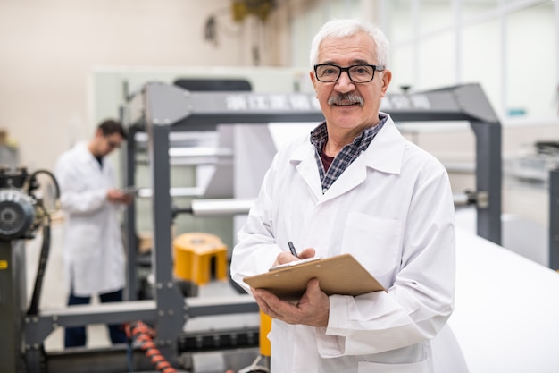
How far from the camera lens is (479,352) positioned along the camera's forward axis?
53.7 inches

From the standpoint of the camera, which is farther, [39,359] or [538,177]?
[538,177]

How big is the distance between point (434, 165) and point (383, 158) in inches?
4.3

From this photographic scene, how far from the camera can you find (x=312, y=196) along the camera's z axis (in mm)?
1280

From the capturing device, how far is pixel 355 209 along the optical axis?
3.96 ft

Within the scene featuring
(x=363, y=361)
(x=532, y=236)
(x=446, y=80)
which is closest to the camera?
(x=363, y=361)

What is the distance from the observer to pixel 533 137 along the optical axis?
13.3ft

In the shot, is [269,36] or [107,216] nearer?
[107,216]

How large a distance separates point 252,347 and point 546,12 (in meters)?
3.30

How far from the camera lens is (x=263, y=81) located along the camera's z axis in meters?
4.49

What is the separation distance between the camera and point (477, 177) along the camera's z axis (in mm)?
2416

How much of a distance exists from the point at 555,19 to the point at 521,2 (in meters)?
0.51

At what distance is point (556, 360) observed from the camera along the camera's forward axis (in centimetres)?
132

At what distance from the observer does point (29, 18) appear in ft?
29.1

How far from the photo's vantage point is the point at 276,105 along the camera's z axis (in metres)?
2.29

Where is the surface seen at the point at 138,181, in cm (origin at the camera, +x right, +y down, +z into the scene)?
(-111, -4, 448)

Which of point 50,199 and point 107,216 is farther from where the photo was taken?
point 107,216

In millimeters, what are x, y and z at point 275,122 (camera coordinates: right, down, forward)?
(-16, -257, 2289)

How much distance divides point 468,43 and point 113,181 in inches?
134

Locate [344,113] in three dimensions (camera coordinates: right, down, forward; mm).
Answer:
(144, -163, 1258)

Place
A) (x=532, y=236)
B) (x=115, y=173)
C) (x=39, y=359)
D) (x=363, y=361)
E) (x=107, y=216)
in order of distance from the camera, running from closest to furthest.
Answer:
(x=363, y=361)
(x=39, y=359)
(x=532, y=236)
(x=107, y=216)
(x=115, y=173)

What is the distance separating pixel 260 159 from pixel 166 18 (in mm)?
7228

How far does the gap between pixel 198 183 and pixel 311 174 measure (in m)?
3.28
